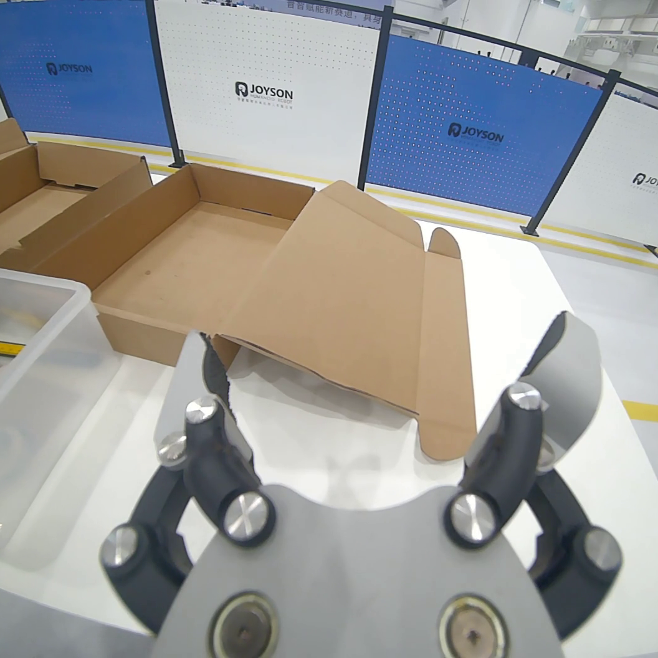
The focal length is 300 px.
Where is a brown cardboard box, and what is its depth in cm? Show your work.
Pixel: (329, 281)
Endpoints: (99, 221), (468, 347)
Size in the image = √((468 − 99)² + (347 − 221)²) = 390 px
Real size ≈ 48.2 cm
Distance = focal length × real size / size in the image = 300 × 48.2 / 390 = 37.1 cm
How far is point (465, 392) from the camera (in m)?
0.33
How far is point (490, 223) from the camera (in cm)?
243.1
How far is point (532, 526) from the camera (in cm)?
25.1
